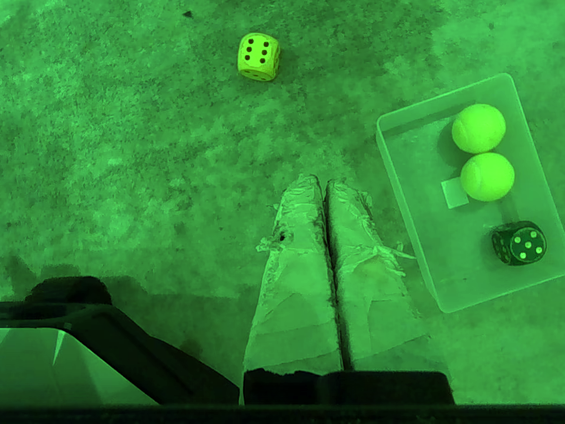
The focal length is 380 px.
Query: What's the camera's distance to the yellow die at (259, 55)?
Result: 52 centimeters
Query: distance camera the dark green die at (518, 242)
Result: 49 centimeters
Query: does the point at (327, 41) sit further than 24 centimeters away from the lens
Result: yes
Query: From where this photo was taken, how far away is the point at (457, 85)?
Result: 55 centimeters
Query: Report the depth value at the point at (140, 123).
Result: 58 centimeters
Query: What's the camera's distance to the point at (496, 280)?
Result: 52 centimeters
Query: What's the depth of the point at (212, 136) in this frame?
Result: 57 centimeters
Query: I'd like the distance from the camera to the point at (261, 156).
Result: 57 centimeters
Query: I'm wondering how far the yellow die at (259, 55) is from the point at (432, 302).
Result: 43 centimeters
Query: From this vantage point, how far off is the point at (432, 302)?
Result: 55 centimeters
